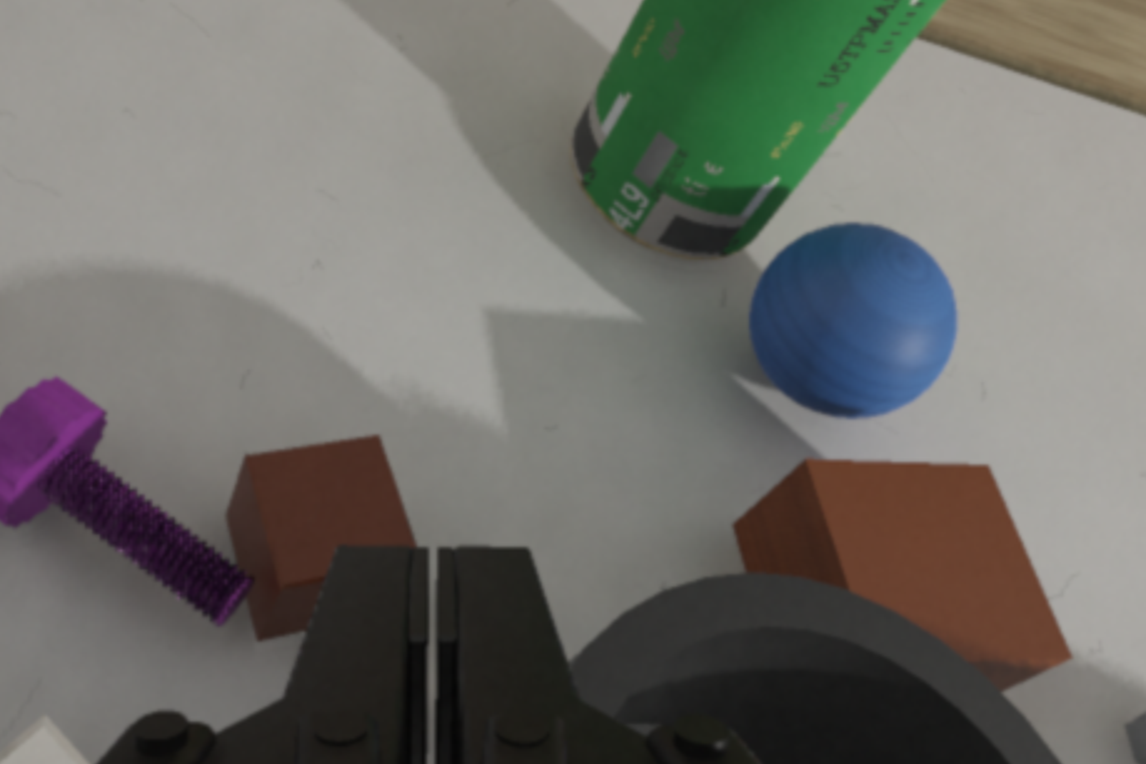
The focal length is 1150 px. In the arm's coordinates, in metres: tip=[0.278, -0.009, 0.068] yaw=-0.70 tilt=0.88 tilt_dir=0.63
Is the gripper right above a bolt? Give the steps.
Bolt: at (58, 468)
Going straight down, the gripper lands at: (336, 752)
Error right in the image ≈ -0.052 m
Error up in the image ≈ 0.036 m
Image right, in the arm's axes = (cos(yaw), sin(yaw)) = (cos(-0.70), sin(-0.70)) = (0.765, -0.644)
Image up, in the arm's axes = (-sin(yaw), cos(yaw)) = (0.644, 0.765)
Move = error right × image right + error up × image up = -0.052 × (0.765, -0.644) + 0.036 × (0.644, 0.765) = (-0.017, 0.061) m
Target = tip + move = (0.278, -0.009) + (-0.017, 0.061) = (0.261, 0.052) m
Distance to move = √((-0.017)² + 0.061²) = 0.063 m
Lined up (within 0.02 m)? 0.063 ≥ 0.02, so no
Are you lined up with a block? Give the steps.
Block: at (308, 520)
Going straight down, the gripper lands at: (336, 752)
Error right in the image ≈ -0.012 m
Error up in the image ≈ 0.029 m
Image right, in the arm's axes = (cos(yaw), sin(yaw)) = (cos(-0.70), sin(-0.70)) = (0.765, -0.644)
Image up, in the arm's axes = (-sin(yaw), cos(yaw)) = (0.644, 0.765)
Move = error right × image right + error up × image up = -0.012 × (0.765, -0.644) + 0.029 × (0.644, 0.765) = (0.009, 0.030) m
Target = tip + move = (0.278, -0.009) + (0.009, 0.030) = (0.287, 0.021) m
Distance to move = √(0.009² + 0.030²) = 0.031 m
Lined up (within 0.02 m)? 0.031 ≥ 0.02, so no
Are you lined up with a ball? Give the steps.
Ball: at (852, 320)
Going straight down, the gripper lands at: (336, 752)
Error right in the image ≈ 0.093 m
Error up in the image ≈ 0.084 m
Image right, in the arm's axes = (cos(yaw), sin(yaw)) = (cos(-0.70), sin(-0.70)) = (0.765, -0.644)
Image up, in the arm's axes = (-sin(yaw), cos(yaw)) = (0.644, 0.765)
Move = error right × image right + error up × image up = 0.093 × (0.765, -0.644) + 0.084 × (0.644, 0.765) = (0.125, 0.004) m
Target = tip + move = (0.278, -0.009) + (0.125, 0.004) = (0.403, -0.005) m
Distance to move = √(0.125² + 0.004²) = 0.125 m
Lined up (within 0.02 m)? 0.125 ≥ 0.02, so no
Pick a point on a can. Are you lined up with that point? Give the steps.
Can: at (770, 43)
Going straight down, the gripper lands at: (336, 752)
Error right in the image ≈ 0.064 m
Error up in the image ≈ 0.122 m
Image right, in the arm's axes = (cos(yaw), sin(yaw)) = (cos(-0.70), sin(-0.70)) = (0.765, -0.644)
Image up, in the arm's axes = (-sin(yaw), cos(yaw)) = (0.644, 0.765)
Move = error right × image right + error up × image up = 0.064 × (0.765, -0.644) + 0.122 × (0.644, 0.765) = (0.128, 0.052) m
Target = tip + move = (0.278, -0.009) + (0.128, 0.052) = (0.406, 0.043) m
Distance to move = √(0.128² + 0.052²) = 0.138 m
Lined up (within 0.02 m)? 0.138 ≥ 0.02, so no
